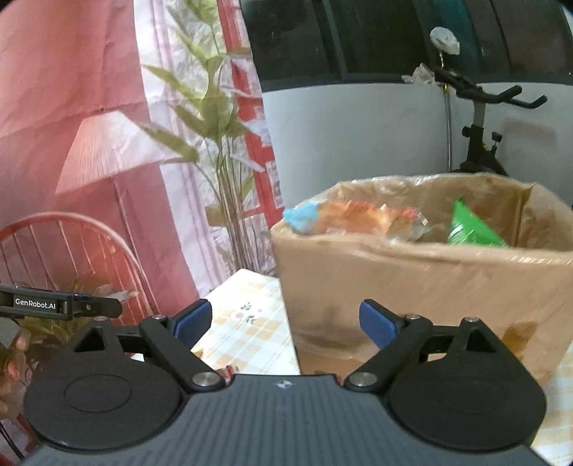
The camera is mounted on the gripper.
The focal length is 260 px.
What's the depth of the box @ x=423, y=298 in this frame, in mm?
Its depth is about 166 mm.
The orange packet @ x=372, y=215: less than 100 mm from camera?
No.
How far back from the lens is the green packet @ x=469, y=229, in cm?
Its depth is about 21.3 cm.
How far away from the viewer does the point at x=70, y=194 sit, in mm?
I'd estimate 336 mm.
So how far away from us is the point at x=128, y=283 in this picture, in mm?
Approximately 441 mm.
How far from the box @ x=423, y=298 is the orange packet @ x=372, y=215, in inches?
About 3.0 in, straight-line.
